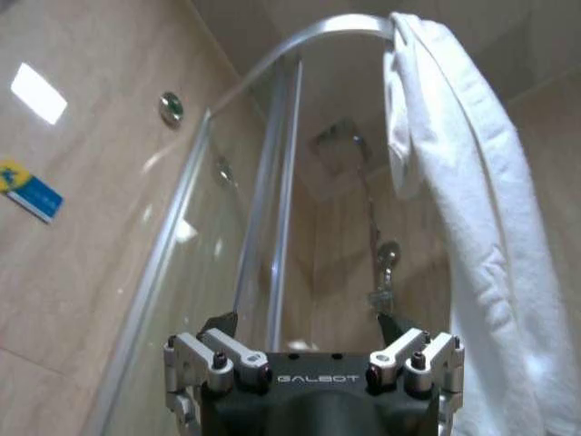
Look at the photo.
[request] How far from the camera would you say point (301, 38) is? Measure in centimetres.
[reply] Around 97.8 cm
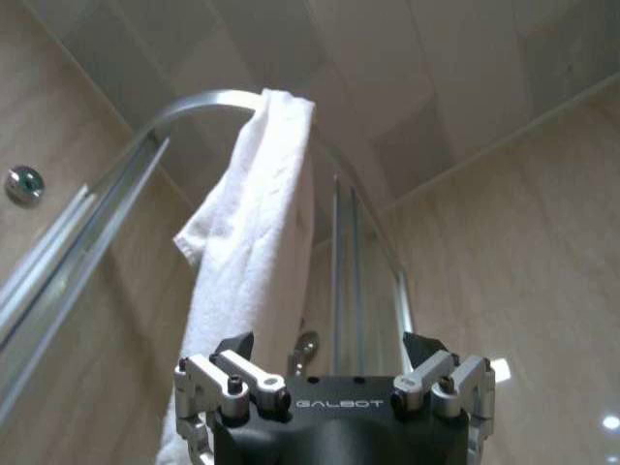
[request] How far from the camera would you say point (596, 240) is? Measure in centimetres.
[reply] Around 93.8 cm
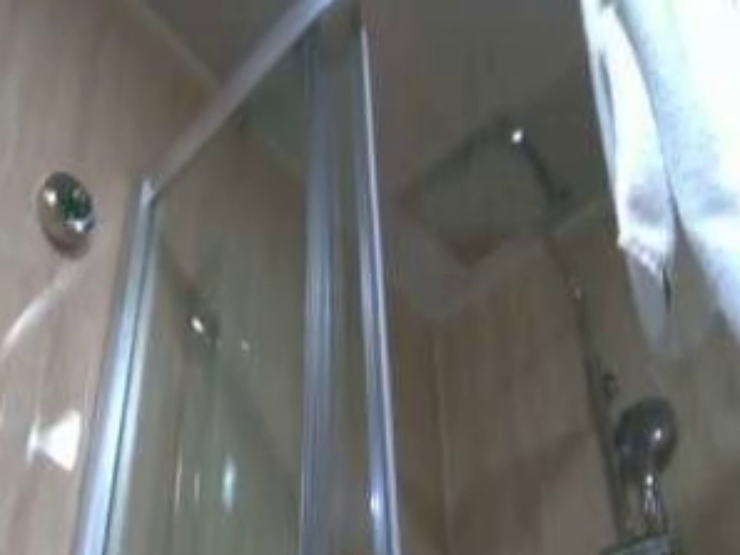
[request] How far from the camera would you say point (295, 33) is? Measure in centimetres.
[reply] Around 116.4 cm
